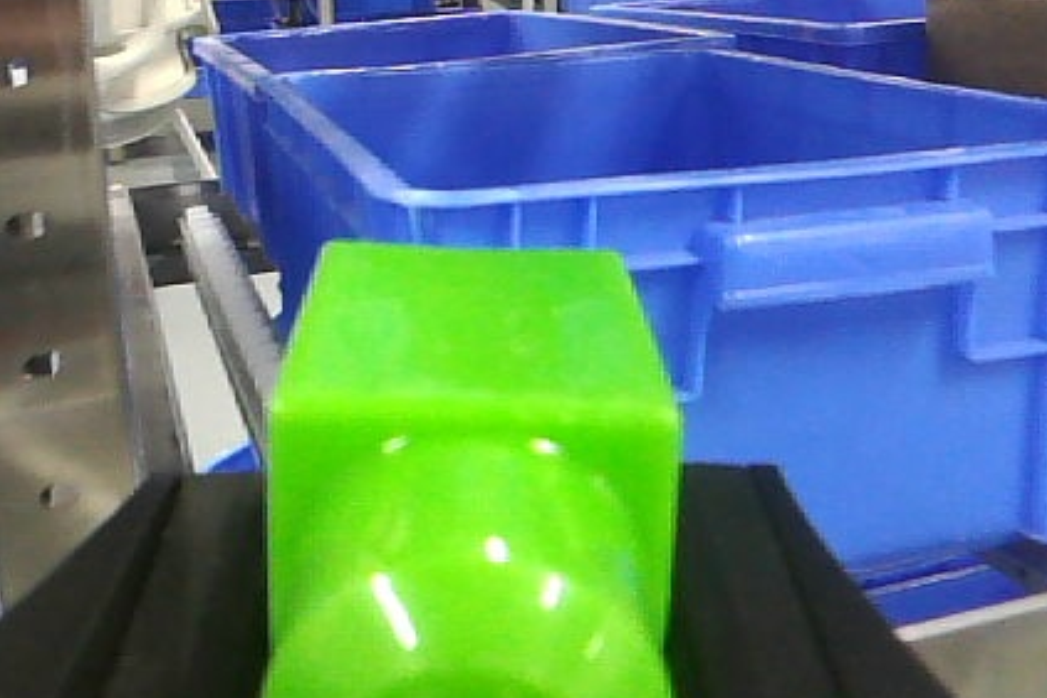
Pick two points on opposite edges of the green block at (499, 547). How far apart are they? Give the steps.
True size ≈ 3.0 cm
Edges: (266, 543), (674, 550)
Size in the image = √((674 - 266)² + (550 - 543)²) = 408 px
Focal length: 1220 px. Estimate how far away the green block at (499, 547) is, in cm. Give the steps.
Depth = focal length × true size / size in the image = 1220 × 3.0 / 408 = 9.0 cm
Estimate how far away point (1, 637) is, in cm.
8.6
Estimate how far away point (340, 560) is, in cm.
8.2
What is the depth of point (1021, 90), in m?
0.81
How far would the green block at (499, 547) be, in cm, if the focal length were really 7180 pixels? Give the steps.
Depth = focal length × true size / size in the image = 7180 × 3.0 / 408 = 52.8 cm
